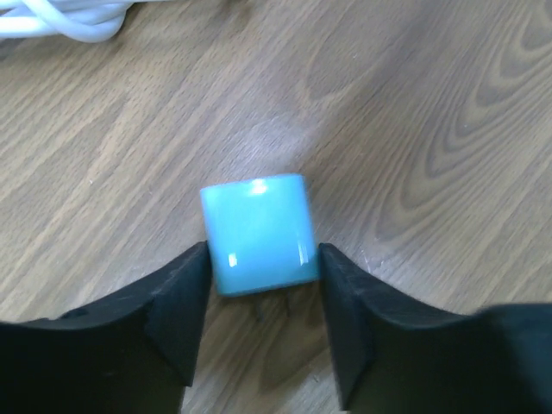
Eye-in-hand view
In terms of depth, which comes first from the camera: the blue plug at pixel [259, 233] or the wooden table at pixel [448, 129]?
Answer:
blue plug
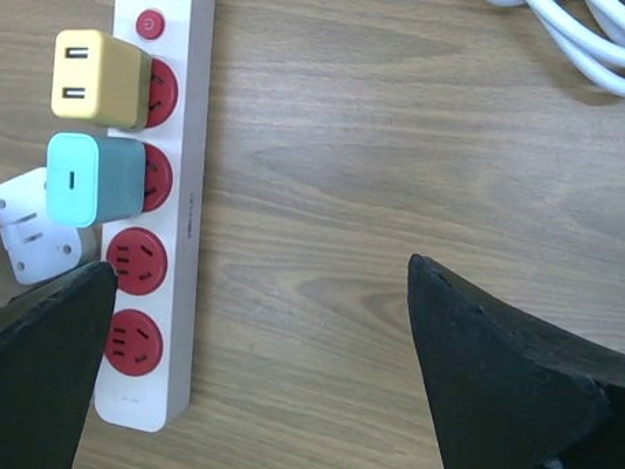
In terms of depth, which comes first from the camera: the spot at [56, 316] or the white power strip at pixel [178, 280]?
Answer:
spot at [56, 316]
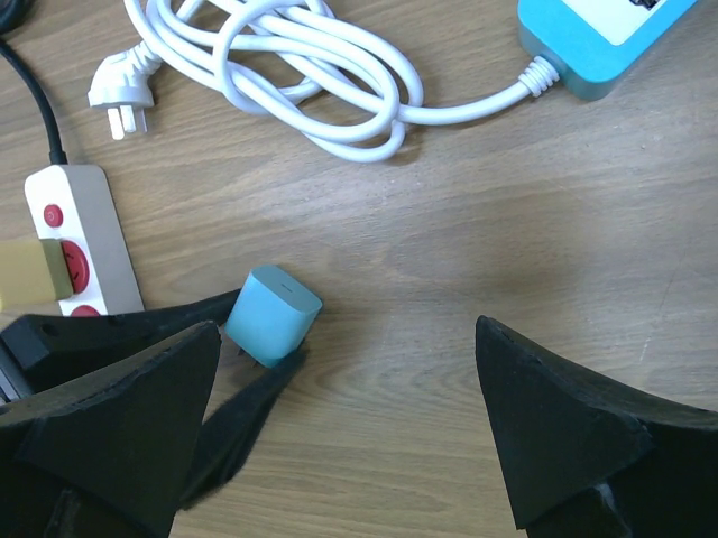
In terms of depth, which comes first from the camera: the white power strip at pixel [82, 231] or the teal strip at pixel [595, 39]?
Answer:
teal strip
